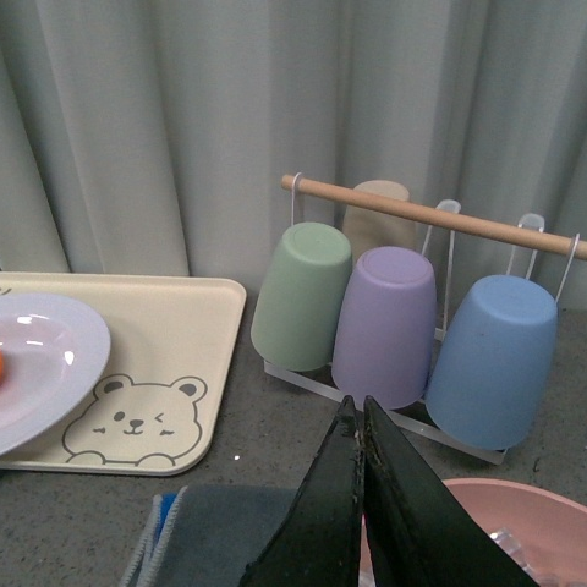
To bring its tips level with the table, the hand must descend 0.255 m.
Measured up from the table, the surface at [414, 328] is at 0.128 m.
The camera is 0.329 m above the table.
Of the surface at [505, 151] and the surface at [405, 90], the surface at [505, 151] is lower.
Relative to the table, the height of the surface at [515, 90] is 0.239 m.
